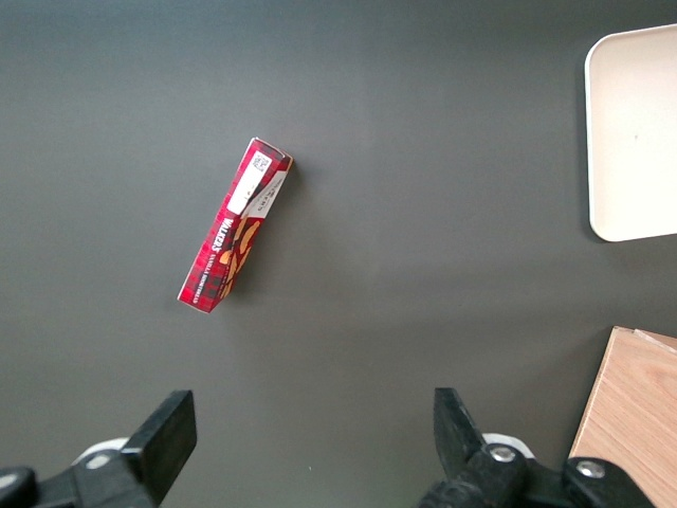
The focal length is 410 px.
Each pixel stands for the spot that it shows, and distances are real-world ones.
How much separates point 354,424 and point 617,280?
42.7cm

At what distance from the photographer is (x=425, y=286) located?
572 mm

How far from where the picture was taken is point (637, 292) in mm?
574

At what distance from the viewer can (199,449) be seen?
630 millimetres

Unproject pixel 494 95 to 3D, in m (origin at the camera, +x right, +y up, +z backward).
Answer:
(0.198, 0.212, -0.527)

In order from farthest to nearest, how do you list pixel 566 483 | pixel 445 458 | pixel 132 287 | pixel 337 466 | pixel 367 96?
pixel 337 466
pixel 132 287
pixel 367 96
pixel 445 458
pixel 566 483

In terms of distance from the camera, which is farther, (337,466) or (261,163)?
(337,466)

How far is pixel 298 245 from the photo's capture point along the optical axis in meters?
0.563

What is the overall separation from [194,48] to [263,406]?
498 millimetres

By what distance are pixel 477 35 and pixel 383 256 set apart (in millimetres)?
305

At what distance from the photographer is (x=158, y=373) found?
592 mm

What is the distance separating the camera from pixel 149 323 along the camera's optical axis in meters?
0.580

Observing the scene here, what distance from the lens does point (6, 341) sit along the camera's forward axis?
1.832ft

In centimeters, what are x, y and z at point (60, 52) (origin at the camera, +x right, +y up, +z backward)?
(-35.5, 26.2, -51.7)

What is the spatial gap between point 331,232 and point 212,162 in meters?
0.183

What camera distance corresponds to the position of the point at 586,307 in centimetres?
57.6

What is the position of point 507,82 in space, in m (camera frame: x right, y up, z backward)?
(0.213, 0.228, -0.524)

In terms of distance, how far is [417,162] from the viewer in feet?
1.779

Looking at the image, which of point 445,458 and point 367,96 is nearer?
point 445,458

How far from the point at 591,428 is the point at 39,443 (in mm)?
805

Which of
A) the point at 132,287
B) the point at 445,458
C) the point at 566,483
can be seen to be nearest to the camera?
the point at 566,483

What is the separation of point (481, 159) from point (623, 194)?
19.9 centimetres

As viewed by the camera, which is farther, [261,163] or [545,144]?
[545,144]
